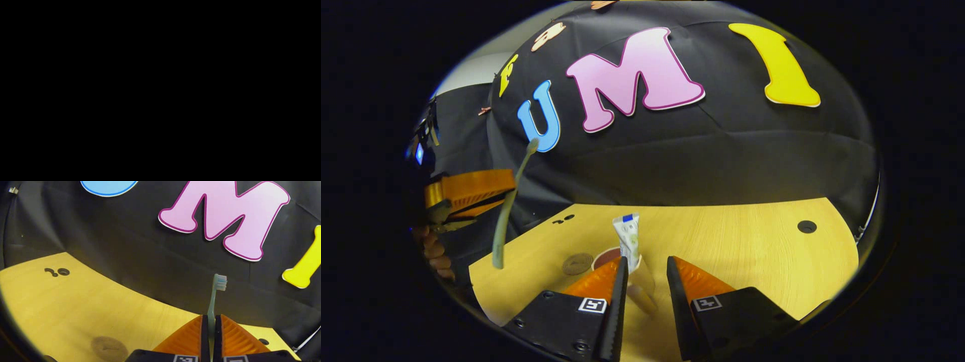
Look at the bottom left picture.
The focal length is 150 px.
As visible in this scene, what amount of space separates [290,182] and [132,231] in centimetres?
57.8

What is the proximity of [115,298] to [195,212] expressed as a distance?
0.431 meters

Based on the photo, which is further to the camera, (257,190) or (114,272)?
(114,272)

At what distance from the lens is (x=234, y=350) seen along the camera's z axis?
0.079 metres

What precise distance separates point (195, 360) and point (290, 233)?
521 mm

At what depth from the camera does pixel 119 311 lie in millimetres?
474

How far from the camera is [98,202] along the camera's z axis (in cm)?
44.1

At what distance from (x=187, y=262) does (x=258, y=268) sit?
0.246 m

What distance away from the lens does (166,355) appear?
79 mm

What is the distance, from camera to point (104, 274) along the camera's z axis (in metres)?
0.609

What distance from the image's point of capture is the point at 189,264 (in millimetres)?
466

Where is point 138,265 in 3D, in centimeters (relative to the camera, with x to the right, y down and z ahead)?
(-7.9, -2.1, 52.2)

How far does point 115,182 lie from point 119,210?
10.7 centimetres

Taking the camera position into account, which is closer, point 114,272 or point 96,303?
point 96,303

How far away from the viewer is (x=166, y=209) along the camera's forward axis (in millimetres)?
402

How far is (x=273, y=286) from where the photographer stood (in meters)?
0.423

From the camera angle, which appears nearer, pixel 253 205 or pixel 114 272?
pixel 253 205

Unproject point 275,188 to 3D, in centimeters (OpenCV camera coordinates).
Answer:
(34.0, -29.7, 28.5)

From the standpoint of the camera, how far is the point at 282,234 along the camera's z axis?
1.119 ft

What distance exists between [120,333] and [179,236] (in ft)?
1.215

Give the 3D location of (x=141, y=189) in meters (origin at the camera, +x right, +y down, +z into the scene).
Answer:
(-0.081, -0.273, 0.391)
